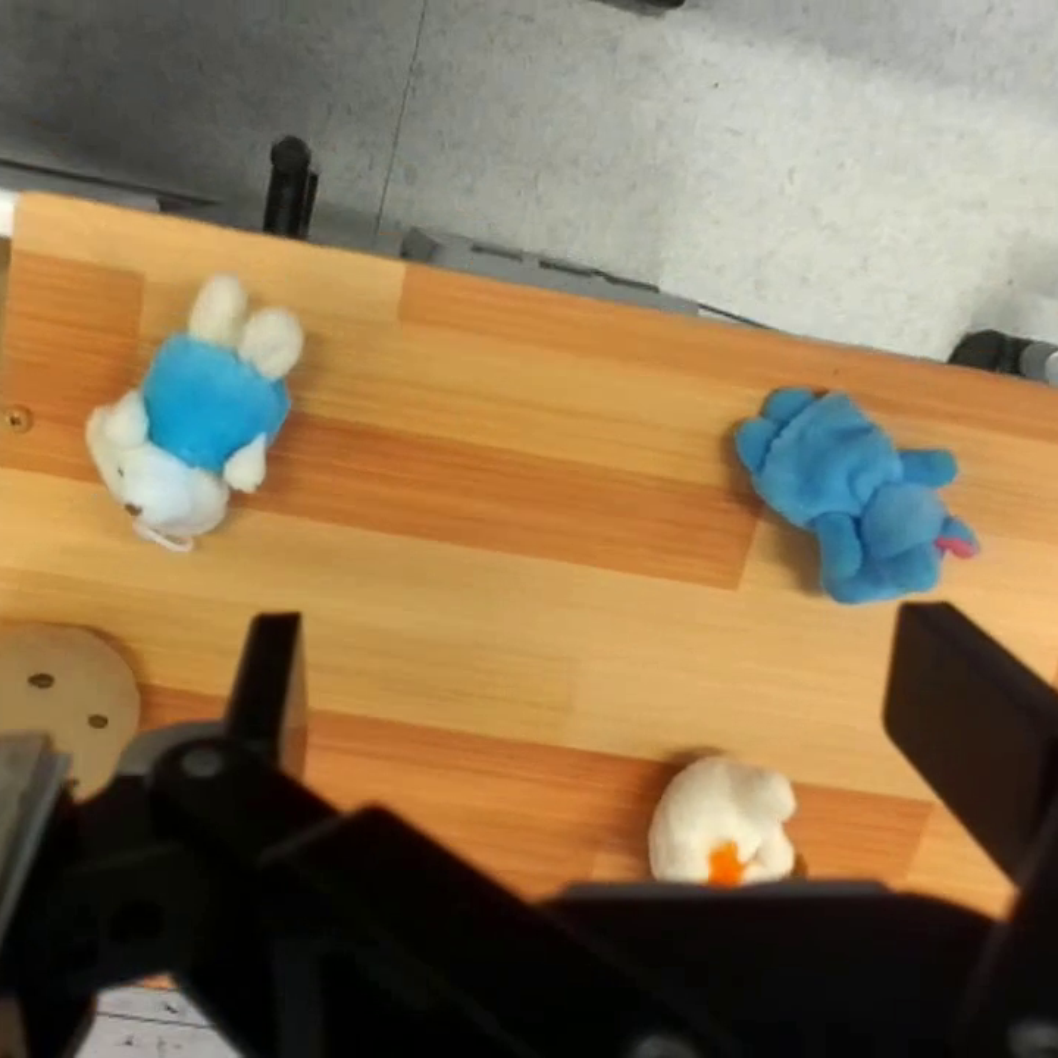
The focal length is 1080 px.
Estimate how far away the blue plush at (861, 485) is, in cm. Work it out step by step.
Real size ≈ 6.8 cm
Endpoints: (794, 388), (932, 588)
Size in pixels = √((932 − 794)² + (588 − 388)²) = 243 px
Distance from the camera = focal length × real size / size in pixels = 1080 × 6.8 / 243 = 30.2 cm
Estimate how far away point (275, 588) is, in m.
0.322
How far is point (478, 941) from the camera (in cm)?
8.1
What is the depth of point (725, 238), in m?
0.905
